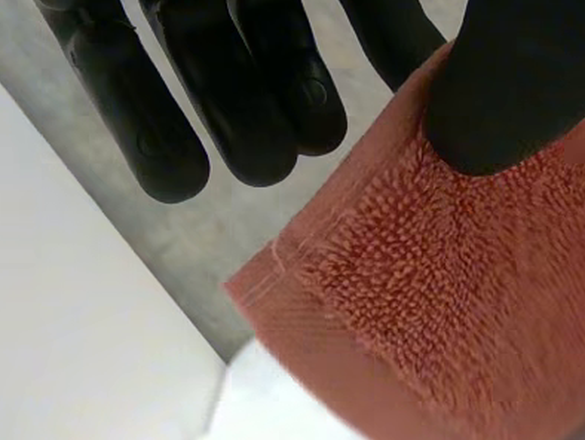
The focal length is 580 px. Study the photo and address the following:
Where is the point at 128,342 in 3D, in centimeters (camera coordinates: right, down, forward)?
(-13.6, 10.1, 49.8)

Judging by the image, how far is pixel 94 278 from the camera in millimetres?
518

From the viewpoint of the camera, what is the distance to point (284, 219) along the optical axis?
62.9 cm

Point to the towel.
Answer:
[520,293]

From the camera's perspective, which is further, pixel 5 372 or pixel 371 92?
pixel 371 92

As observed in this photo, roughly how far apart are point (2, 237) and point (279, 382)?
0.783 ft

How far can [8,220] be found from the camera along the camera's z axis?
46.2cm

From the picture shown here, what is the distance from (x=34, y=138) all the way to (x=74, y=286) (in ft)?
0.636

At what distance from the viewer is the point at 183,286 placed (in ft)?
2.113

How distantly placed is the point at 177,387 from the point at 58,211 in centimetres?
19.0

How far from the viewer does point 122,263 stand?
58.4cm

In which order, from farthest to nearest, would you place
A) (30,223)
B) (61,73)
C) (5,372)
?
(61,73)
(30,223)
(5,372)

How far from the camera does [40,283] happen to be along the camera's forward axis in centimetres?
44.5

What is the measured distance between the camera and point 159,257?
0.637 metres

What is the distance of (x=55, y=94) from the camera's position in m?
0.602

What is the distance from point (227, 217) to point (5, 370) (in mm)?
302

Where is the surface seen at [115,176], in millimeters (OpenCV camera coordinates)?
(-185, -46, 620)

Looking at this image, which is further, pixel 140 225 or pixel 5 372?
pixel 140 225
